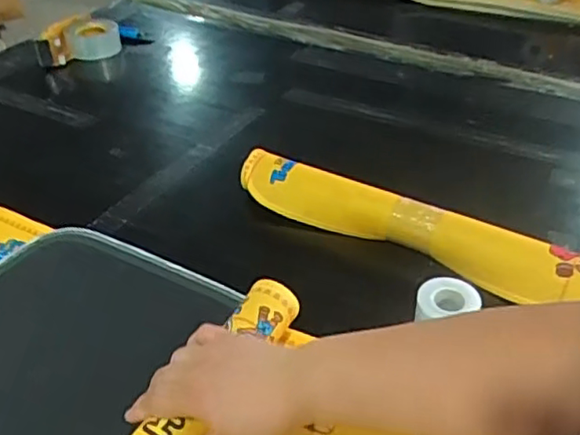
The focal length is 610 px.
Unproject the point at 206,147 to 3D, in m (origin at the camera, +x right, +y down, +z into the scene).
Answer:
(-0.141, -0.119, 1.044)

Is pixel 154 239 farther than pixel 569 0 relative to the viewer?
No

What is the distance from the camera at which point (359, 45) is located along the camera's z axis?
135.4cm

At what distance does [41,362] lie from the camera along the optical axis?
680 mm

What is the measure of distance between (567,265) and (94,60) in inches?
43.62

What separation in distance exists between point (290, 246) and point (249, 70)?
59.0cm

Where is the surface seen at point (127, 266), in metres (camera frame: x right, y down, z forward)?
(-0.182, 0.055, 0.691)

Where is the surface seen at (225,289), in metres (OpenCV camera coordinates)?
(-0.067, 0.075, 0.645)

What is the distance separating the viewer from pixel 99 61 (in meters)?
1.368

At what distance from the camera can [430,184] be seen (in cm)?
99.9

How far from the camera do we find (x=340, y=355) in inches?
17.61

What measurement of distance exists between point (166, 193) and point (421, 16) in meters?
1.061

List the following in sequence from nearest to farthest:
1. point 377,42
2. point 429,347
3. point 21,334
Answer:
point 429,347, point 21,334, point 377,42

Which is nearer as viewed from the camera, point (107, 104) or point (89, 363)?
point (89, 363)

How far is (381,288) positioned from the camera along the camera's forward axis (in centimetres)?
82.5

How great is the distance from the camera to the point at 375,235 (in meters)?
0.815

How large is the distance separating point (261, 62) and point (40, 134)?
491 millimetres

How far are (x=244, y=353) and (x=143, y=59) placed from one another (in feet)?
3.582

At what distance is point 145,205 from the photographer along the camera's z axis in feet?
2.991

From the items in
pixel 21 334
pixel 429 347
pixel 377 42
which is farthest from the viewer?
pixel 377 42

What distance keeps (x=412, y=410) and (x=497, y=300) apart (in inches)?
12.86

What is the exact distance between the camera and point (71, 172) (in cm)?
101.3

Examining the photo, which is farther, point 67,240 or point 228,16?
point 228,16
